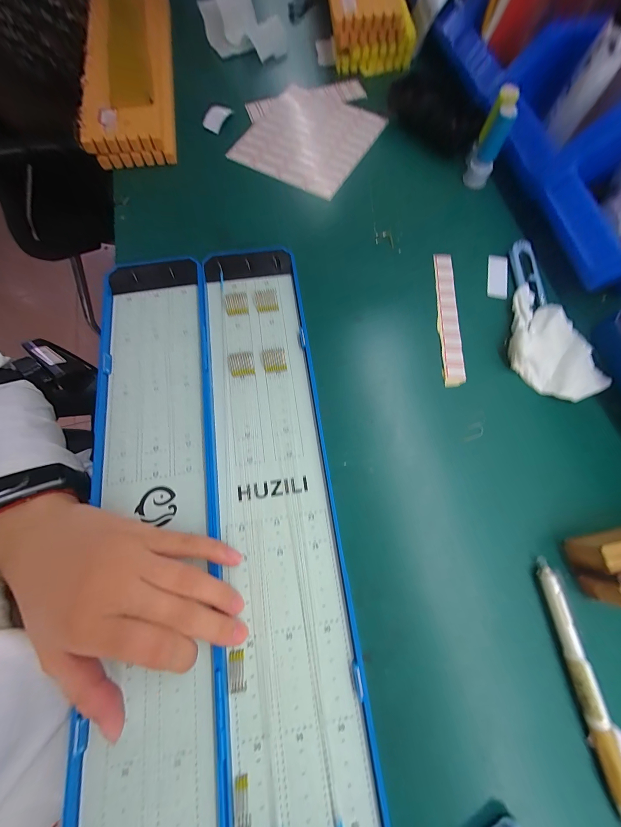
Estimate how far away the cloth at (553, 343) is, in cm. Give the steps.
Opposite edges: (517, 289), (595, 395)
Real span across the line of sight ~ 11.5 cm
Apparent span = sqrt((595 - 517)**2 + (395 - 289)**2) = 132 px
Focal length ~ 280 px
Depth = focal length * real span / apparent span = 280 * 11.5 / 132 = 24.4 cm
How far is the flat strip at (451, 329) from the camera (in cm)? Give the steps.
Opposite edges: (439, 254), (455, 387)
Real span across the line of sight ~ 12.4 cm
Apparent span = sqrt((455 - 439)**2 + (387 - 254)**2) = 134 px
Depth = focal length * real span / apparent span = 280 * 12.4 / 134 = 25.9 cm
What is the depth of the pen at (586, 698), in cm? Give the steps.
Opposite edges: (536, 560), (620, 817)
Real span across the line of sight ~ 17.3 cm
Apparent span = sqrt((620 - 536)**2 + (817 - 560)**2) = 270 px
Depth = focal length * real span / apparent span = 280 * 17.3 / 270 = 17.9 cm
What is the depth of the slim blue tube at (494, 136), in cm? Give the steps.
Opposite edges: (515, 85), (469, 188)
Real span across the line of sight ~ 11.3 cm
Apparent span = sqrt((515 - 469)**2 + (188 - 85)**2) = 113 px
Depth = focal length * real span / apparent span = 280 * 11.3 / 113 = 28.0 cm
